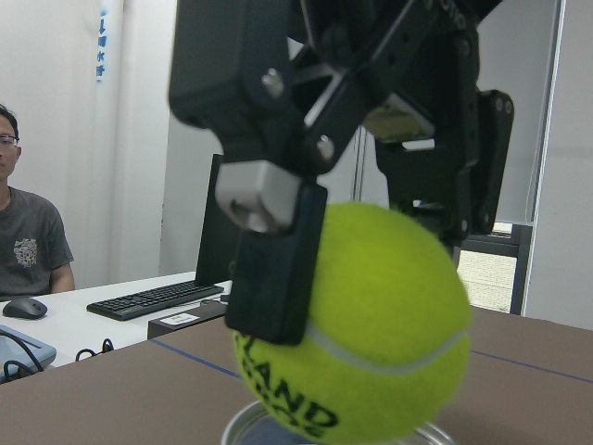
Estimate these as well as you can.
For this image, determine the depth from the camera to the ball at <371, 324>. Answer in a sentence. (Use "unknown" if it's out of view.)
The range from the camera to the ball at <371, 324> is 10.5 centimetres.
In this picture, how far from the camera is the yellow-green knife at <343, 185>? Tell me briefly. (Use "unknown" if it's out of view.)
unknown
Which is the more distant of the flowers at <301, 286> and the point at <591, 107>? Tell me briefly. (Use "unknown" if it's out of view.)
unknown
